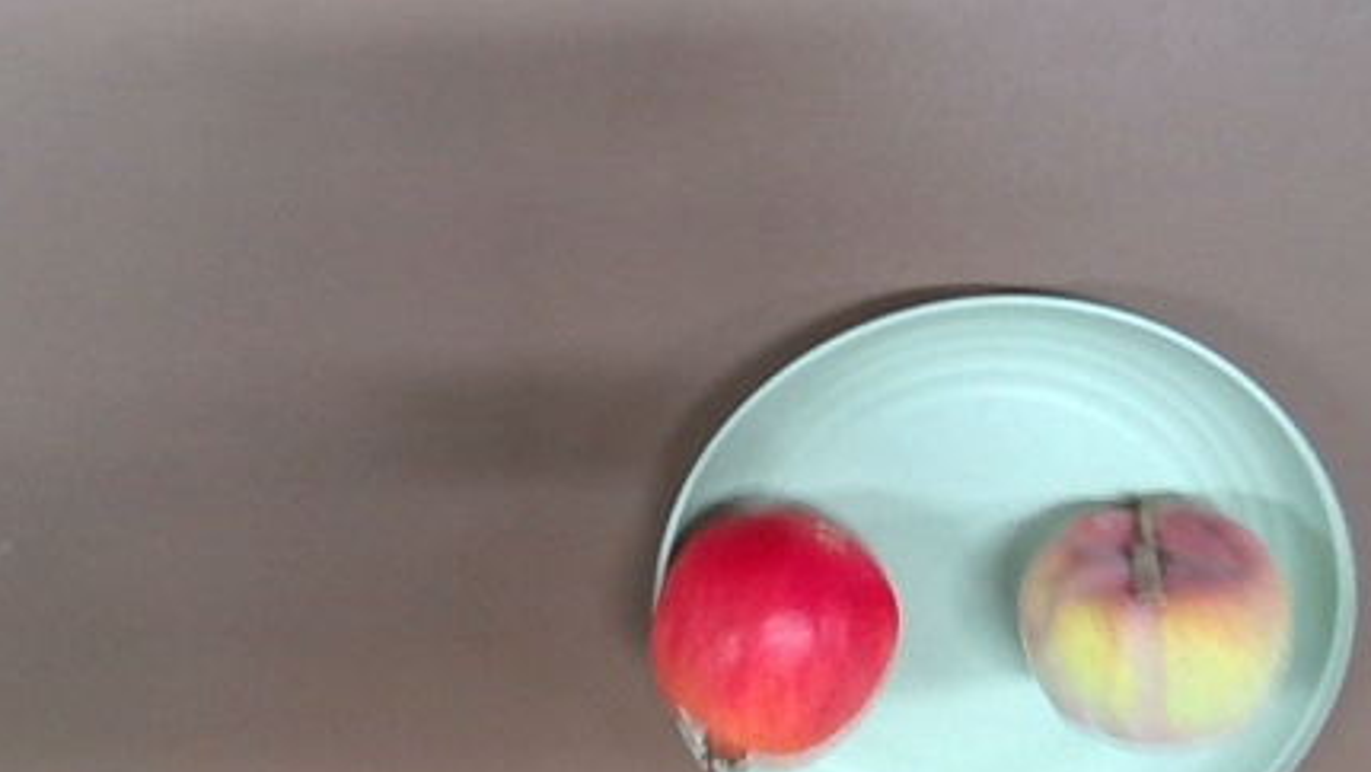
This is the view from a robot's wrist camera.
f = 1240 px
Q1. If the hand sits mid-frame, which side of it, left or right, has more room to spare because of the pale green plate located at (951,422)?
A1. left

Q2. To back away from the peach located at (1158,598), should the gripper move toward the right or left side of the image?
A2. left

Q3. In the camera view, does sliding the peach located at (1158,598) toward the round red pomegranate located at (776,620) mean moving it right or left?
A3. left

